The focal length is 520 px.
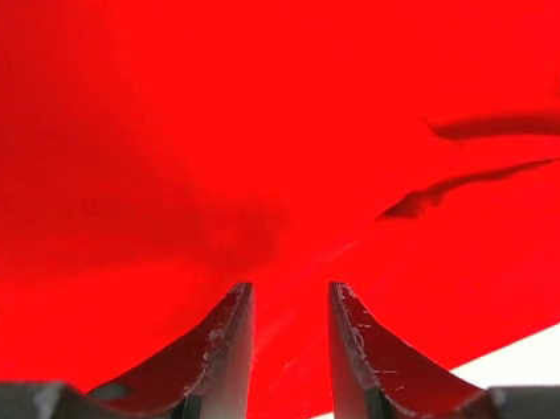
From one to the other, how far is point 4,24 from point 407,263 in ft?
0.56

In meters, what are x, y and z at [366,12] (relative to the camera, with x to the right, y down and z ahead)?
(0.027, -0.061, 0.157)

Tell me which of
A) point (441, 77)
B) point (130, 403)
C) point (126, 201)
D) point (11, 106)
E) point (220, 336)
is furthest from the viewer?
point (441, 77)

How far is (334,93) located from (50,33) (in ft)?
0.28

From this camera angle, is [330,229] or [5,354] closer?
[5,354]

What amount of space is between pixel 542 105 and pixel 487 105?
3.1cm

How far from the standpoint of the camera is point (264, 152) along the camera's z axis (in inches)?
6.45

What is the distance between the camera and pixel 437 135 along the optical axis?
0.635 ft

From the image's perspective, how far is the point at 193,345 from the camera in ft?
0.31

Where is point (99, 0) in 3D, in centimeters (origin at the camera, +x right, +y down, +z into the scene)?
(-4.3, -5.1, 12.5)

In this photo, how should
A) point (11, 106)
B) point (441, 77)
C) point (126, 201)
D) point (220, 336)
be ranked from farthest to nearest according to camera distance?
point (441, 77), point (126, 201), point (11, 106), point (220, 336)

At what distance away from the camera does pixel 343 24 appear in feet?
0.51

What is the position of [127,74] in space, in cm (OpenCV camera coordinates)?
(-4.0, -3.5, 13.5)

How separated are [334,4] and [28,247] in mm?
112

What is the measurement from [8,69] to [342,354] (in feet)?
0.34

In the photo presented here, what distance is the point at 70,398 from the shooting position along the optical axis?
3.6 centimetres

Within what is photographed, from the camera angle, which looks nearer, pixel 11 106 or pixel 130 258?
pixel 11 106

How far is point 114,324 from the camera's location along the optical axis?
6.59 inches

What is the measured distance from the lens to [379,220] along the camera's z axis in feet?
0.65

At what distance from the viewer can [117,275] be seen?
0.519ft

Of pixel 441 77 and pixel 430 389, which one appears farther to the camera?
pixel 441 77

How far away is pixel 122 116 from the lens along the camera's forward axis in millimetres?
139

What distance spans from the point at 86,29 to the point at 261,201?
0.07m
